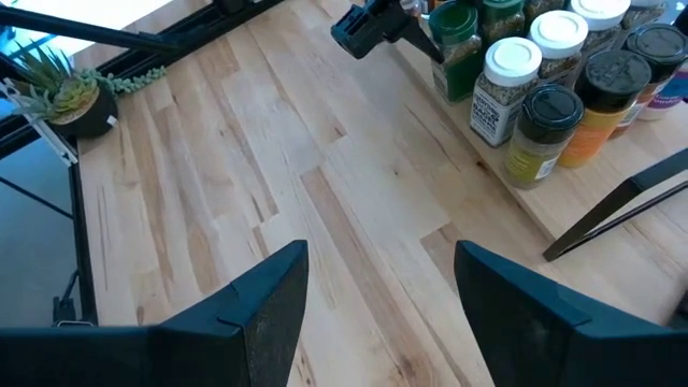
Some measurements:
Prompt: In the camera's view, which direction should the gripper travel to get farther from the green lid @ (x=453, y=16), left or right?
Response: left

Prompt: From the camera's point of view, which way should the gripper move to reach the green lid, left or right?
Response: right

Prompt: With the picture turned half a revolution, where would the taller green-lidded jar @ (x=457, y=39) lie relative to the gripper, right or left?
Response: left

